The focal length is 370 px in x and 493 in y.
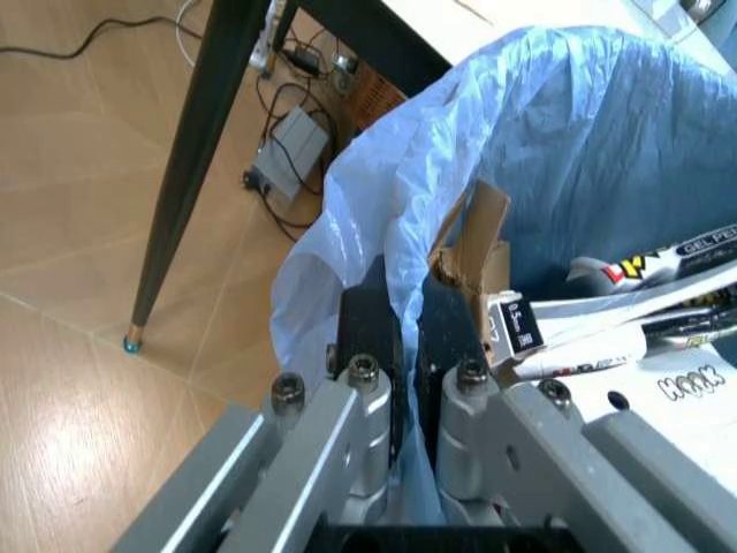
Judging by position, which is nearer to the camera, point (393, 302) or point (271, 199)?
point (393, 302)

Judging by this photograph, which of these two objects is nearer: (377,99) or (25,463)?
(25,463)

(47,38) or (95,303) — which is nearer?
(95,303)

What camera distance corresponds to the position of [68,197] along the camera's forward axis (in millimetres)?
787

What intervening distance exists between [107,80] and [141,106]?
86 mm

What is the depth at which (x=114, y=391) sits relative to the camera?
0.71m

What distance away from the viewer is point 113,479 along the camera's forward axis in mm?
665

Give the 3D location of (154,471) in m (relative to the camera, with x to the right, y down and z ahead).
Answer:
(-0.404, 0.274, 0.701)

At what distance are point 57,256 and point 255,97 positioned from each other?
2.074 ft

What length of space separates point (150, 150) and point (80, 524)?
0.63m

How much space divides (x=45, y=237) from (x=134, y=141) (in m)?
0.26

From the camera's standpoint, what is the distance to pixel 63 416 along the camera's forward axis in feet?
2.17

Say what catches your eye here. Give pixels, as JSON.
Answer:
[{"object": "torn brown carton", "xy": [472, 242]}, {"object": "crinkled light-blue bag", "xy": [381, 207]}]

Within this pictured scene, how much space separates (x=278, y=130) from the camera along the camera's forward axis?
1.08m

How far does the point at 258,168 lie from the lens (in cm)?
100.2

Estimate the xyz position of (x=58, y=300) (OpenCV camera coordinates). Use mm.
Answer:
(-603, 29, 716)

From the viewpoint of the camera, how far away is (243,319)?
0.89 m

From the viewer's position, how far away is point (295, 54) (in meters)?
1.27
